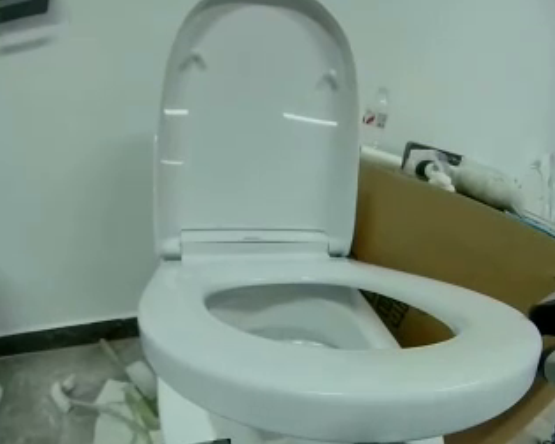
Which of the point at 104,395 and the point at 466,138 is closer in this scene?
the point at 104,395

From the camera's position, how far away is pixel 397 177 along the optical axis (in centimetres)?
49.8

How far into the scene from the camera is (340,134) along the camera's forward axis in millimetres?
550

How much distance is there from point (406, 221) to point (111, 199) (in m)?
0.73

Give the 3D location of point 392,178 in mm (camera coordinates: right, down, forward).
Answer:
(218, -92, 507)

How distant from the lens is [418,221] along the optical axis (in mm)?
438

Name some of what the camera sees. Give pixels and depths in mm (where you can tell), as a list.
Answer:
- seat (330,367)
- lid (261,103): 519 mm

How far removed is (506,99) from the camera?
1.06 m

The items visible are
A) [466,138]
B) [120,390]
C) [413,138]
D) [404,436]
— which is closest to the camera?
[404,436]

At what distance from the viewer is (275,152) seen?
1.767 feet

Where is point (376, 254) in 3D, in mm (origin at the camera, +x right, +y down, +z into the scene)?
(203, 61, 528)

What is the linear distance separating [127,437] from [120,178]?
0.68 meters

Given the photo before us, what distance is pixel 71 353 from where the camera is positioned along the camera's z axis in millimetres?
714

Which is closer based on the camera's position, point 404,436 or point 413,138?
point 404,436

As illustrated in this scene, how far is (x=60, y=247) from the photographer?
67.1 cm

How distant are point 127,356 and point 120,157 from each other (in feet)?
1.99

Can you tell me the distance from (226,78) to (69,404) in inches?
34.76

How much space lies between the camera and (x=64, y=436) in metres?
0.44
